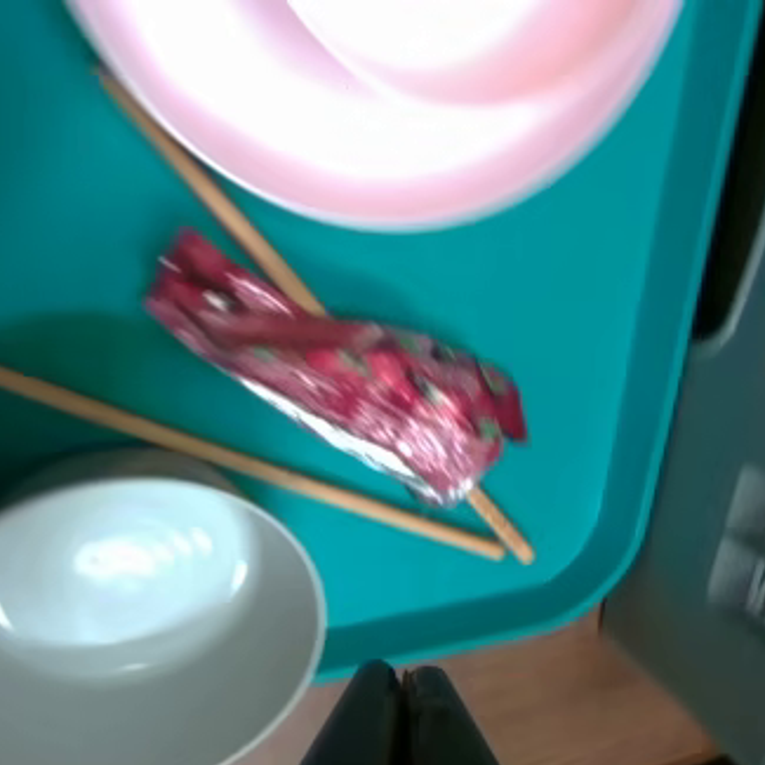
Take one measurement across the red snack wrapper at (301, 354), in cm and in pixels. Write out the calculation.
Real span ≈ 12.9 cm
Endpoints: (155, 281), (501, 454)
Span in pixels = sqrt((501 - 155)^2 + (454 - 281)^2) = 387 px
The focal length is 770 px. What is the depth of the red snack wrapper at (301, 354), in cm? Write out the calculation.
Depth = focal length * real span / span in pixels = 770 * 12.9 / 387 = 25.7 cm
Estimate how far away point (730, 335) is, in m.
0.28
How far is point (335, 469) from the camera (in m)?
0.28
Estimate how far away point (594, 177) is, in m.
0.27
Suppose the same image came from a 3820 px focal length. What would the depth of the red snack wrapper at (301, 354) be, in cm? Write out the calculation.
Depth = focal length * real span / span in pixels = 3820 * 12.9 / 387 = 127.3 cm
